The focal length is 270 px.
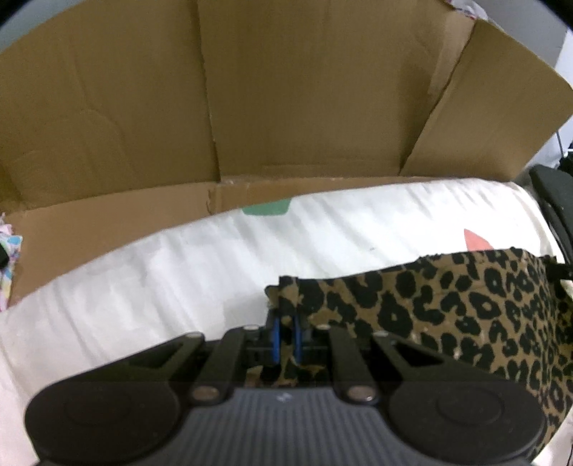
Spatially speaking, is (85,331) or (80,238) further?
(80,238)

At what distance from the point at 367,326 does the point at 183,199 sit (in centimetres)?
20.4

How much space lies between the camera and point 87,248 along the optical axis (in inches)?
7.53

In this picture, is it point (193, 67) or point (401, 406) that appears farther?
point (193, 67)

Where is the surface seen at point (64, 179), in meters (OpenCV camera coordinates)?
(-0.237, -0.079, 0.199)

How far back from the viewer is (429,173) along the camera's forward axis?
0.279 meters

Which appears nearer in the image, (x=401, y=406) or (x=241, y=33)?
(x=401, y=406)

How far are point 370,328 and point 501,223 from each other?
0.219m

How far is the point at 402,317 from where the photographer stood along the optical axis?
0.161 metres

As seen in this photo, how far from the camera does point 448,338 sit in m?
0.149

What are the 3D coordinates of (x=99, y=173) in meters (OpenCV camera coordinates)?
(-0.198, -0.085, 0.218)

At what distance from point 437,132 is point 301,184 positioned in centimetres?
15.7

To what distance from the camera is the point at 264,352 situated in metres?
0.098

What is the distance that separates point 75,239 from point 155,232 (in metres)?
0.089

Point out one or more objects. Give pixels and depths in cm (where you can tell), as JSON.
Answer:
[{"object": "white bedding", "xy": [358, 233], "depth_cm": 21.6}, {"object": "leopard cloth", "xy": [466, 308]}]

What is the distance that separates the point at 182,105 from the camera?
0.653 feet

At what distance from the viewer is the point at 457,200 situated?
24.3cm

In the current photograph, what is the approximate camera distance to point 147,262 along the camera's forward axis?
7.09 inches
